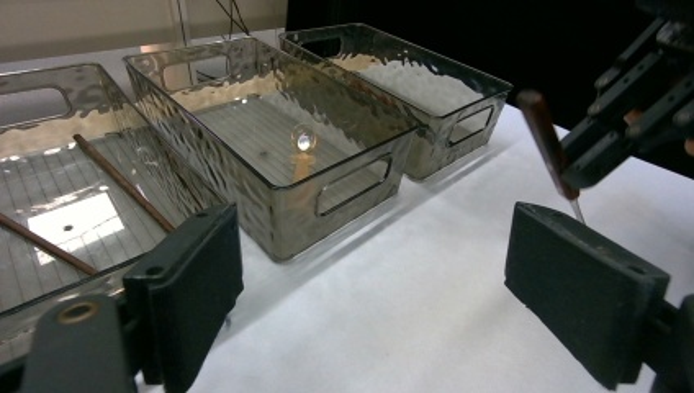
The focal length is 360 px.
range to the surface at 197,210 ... 254 millimeters
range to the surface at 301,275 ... 267 millimeters
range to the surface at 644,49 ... 229 millimeters
